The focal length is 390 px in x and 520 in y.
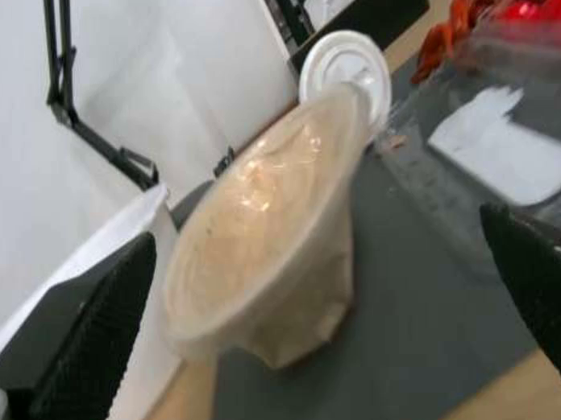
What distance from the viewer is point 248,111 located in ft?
2.345

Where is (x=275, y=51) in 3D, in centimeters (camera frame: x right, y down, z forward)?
(-1.0, -21.1, 69.3)

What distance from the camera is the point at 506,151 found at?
0.231 metres

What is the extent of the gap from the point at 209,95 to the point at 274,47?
0.434 ft

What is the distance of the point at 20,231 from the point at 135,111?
0.308m

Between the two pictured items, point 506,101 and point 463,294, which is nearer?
point 463,294

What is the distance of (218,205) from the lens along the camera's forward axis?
0.312 meters

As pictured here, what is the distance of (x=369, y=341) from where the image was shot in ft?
0.679

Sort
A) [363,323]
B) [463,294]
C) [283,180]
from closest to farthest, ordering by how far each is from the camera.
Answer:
1. [463,294]
2. [363,323]
3. [283,180]

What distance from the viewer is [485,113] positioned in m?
0.271

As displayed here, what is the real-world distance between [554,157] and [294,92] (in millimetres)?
546

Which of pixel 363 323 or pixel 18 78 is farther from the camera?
pixel 18 78

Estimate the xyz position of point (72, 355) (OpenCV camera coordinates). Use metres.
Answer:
(-0.041, 0.021, 0.077)

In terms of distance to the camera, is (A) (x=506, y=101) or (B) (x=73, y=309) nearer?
(B) (x=73, y=309)

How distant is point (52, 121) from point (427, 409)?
2.585ft

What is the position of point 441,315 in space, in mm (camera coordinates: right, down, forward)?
(76, 37, 188)

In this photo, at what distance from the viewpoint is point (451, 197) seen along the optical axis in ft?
0.778

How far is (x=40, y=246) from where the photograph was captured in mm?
803

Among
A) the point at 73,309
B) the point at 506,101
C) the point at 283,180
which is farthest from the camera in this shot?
the point at 283,180

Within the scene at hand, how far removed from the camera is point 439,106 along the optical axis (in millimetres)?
324

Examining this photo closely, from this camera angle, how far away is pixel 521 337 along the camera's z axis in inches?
6.09

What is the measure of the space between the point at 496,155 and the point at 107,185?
72.1 centimetres

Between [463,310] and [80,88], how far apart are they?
2.453ft
